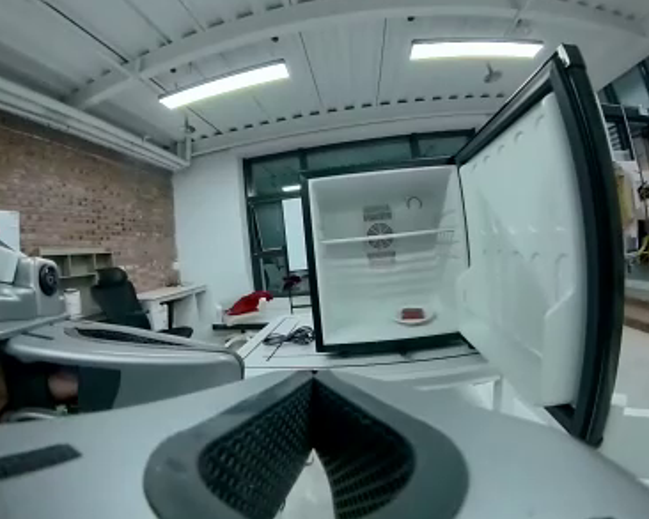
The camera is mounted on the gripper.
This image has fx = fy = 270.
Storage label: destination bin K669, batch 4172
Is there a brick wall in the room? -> Yes, on the left.
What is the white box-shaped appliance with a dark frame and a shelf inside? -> a small fridge
If I'm looking through this camera, how far away is the fridge at (382, 257)? [mm] -> 845mm
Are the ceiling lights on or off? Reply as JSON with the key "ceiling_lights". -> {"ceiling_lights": "on"}
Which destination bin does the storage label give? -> K669
